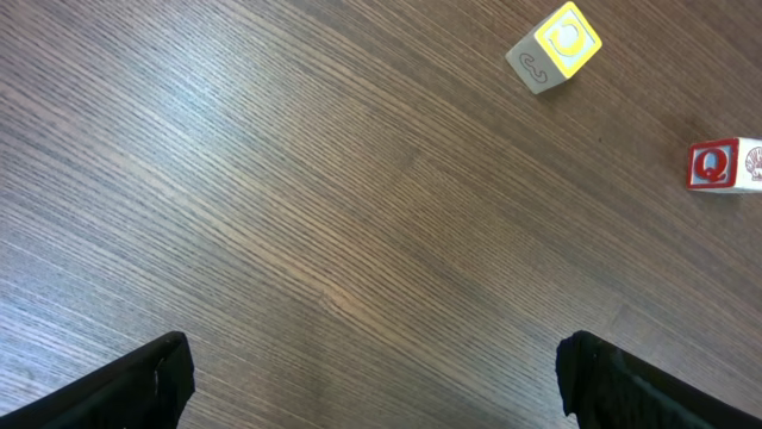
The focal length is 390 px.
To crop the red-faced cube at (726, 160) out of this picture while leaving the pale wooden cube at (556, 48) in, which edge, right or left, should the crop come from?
Right.
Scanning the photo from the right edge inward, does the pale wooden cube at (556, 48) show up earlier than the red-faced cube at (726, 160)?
No.
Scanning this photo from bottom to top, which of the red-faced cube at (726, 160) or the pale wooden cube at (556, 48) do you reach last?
The pale wooden cube.
